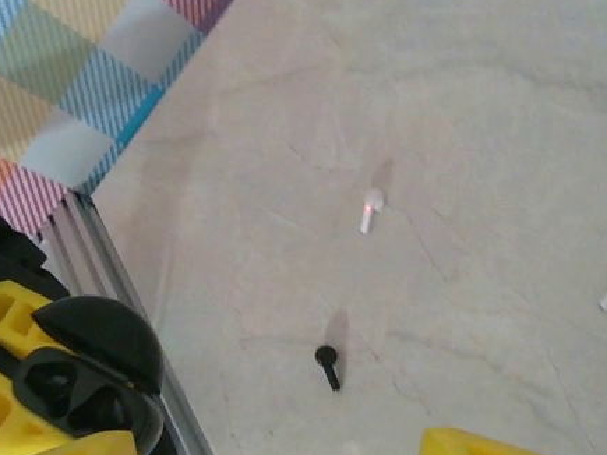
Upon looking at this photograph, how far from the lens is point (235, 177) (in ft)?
1.68

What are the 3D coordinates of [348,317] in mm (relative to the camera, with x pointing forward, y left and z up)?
(387, -31, -64)

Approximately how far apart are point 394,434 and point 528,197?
0.17 metres

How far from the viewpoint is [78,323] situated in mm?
155

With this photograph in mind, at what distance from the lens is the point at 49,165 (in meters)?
0.67

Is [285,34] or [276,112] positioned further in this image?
[285,34]

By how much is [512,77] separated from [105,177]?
474 millimetres

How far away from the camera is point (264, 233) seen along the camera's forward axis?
464 millimetres

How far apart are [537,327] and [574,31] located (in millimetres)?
193

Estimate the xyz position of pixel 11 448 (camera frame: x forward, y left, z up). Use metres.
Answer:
(0.164, 0.093, -0.070)

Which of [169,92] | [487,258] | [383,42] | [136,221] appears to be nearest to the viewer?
[487,258]

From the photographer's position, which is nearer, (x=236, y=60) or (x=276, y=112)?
(x=276, y=112)

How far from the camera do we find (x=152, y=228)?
1.844ft

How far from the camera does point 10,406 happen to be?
0.17m

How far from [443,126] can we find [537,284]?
134mm

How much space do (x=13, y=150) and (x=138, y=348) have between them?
1.904 feet

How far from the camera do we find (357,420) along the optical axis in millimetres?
355

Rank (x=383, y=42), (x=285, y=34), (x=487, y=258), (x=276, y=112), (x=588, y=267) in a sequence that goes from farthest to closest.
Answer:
1. (x=285, y=34)
2. (x=276, y=112)
3. (x=383, y=42)
4. (x=487, y=258)
5. (x=588, y=267)

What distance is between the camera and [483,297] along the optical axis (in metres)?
0.34

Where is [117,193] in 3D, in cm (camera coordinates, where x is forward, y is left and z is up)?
(62.7, 21.6, 4.0)

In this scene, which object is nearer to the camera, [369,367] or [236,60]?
[369,367]

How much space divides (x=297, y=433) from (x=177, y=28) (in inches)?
19.84

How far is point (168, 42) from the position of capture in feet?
2.20
